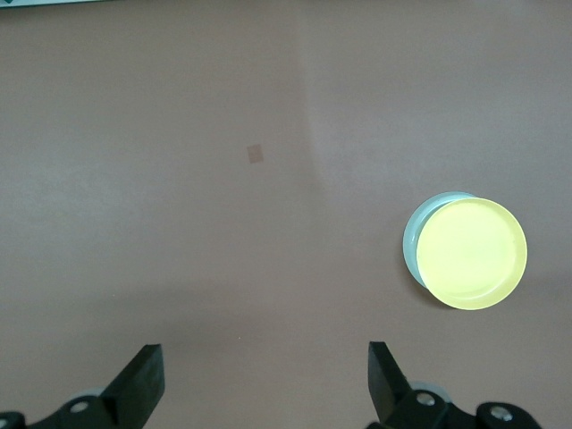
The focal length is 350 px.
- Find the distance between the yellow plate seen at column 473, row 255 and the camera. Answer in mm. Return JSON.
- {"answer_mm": 565}
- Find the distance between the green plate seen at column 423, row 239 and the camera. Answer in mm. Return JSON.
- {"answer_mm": 554}
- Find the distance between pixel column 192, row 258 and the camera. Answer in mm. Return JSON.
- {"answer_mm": 596}
